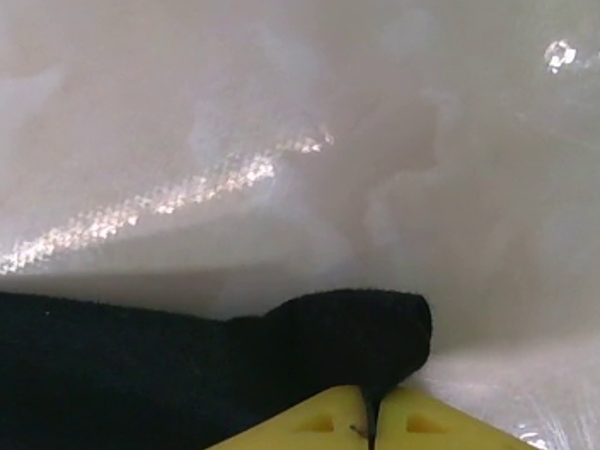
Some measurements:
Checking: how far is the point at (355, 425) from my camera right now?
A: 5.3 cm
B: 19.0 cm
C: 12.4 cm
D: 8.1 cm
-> D
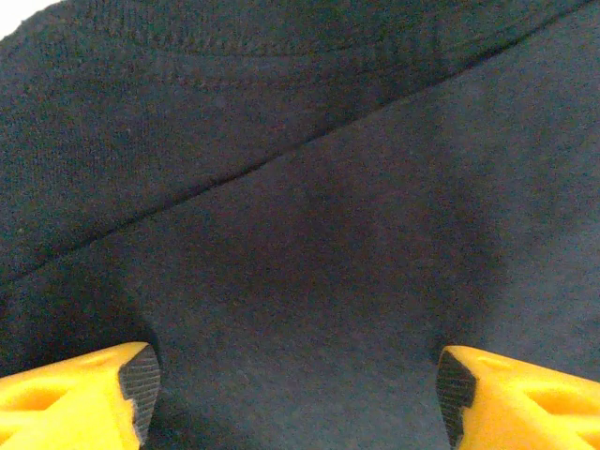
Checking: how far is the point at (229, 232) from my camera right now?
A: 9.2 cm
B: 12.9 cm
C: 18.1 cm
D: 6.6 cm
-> A
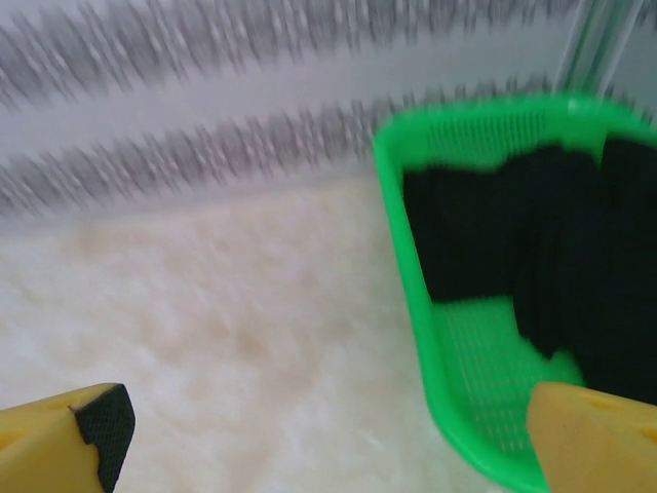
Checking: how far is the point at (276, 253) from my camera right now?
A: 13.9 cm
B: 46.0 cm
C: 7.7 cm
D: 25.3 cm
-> B
